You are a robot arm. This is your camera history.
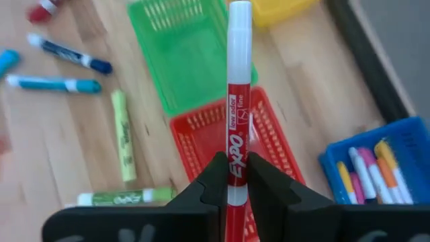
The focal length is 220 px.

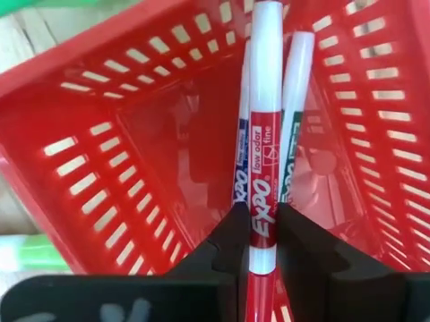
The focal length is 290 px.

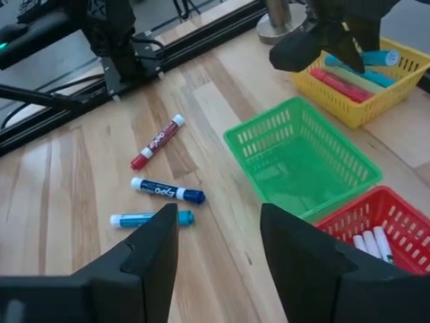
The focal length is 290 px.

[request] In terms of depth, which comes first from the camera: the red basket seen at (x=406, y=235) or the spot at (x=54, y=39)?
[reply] the red basket seen at (x=406, y=235)
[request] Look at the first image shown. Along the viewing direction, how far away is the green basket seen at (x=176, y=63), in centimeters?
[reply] 31.1 cm
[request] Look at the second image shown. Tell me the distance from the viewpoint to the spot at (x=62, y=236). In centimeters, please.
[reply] 8.3 cm
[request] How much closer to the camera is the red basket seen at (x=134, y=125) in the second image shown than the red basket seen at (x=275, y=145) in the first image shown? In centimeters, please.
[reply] 13.1 cm
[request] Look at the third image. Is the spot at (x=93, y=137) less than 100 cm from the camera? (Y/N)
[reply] Y
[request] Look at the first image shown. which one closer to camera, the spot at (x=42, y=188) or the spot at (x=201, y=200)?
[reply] the spot at (x=201, y=200)
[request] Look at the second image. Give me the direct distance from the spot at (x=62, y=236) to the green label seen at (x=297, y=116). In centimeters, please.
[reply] 8.9 cm
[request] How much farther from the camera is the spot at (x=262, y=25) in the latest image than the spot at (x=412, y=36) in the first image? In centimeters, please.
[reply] 25.8 cm
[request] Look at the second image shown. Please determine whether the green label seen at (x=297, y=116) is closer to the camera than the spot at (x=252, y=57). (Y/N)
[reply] N
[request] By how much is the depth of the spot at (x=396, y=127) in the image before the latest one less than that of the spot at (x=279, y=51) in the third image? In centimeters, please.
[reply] 24.1 cm
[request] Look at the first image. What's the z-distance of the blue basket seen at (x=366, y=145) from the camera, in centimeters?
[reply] 27.8 cm
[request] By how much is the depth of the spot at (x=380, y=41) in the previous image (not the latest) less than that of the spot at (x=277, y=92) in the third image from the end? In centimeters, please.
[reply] 22.3 cm
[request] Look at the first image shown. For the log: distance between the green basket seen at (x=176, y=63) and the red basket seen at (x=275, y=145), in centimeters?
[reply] 17.6 cm
